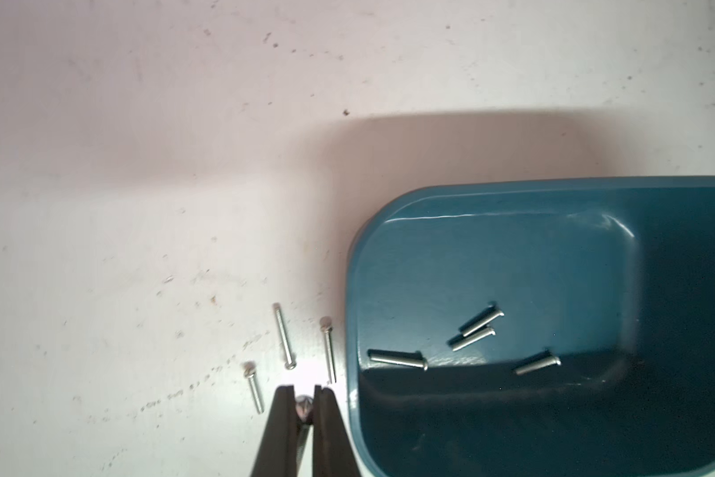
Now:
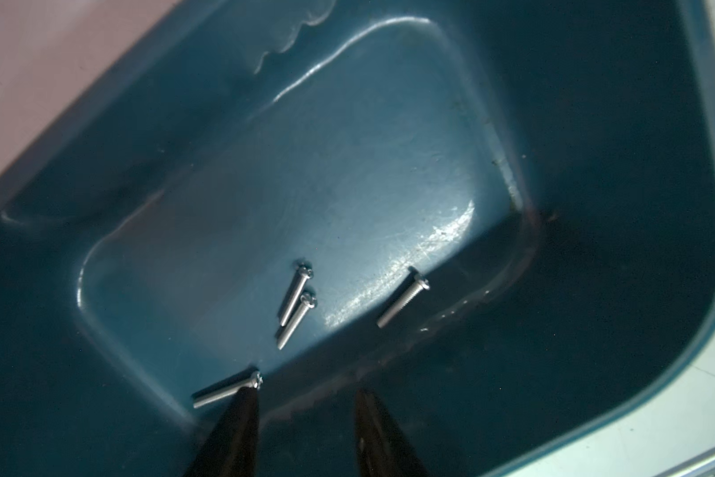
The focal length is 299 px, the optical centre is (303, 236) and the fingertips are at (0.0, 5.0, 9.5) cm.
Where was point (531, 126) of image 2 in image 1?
[653, 306]
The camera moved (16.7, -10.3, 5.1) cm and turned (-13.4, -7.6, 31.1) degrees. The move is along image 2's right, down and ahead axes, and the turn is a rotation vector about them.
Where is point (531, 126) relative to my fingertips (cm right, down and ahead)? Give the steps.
Match in image 1: (653, 306)
Lens distortion: small
Corrected for the turn = (653, 306) rotated by (13.4, 7.6, -31.1) degrees = (749, -6)
Disparity in x = 749 - 531 = 218 px
Pixels from centre = 749 - 303 = 446 px
Depth = (focal length * move right - pixels from centre * move ahead) / disparity = (299 * 16.7 - 446 * 5.1) / 218 = (4993.3 - 2274.6) / 218 = 2718.7 / 218 = 12.5 cm
Right of the camera ≈ 9.6 cm
Down from the camera ≈ -4.3 cm
Offset = (right, down, depth) - fingertips = (9.6, -4.3, 12.5) - (0.0, 5.0, 9.5) = (9.6, -9.3, 3.0) cm
Between the fingers? no
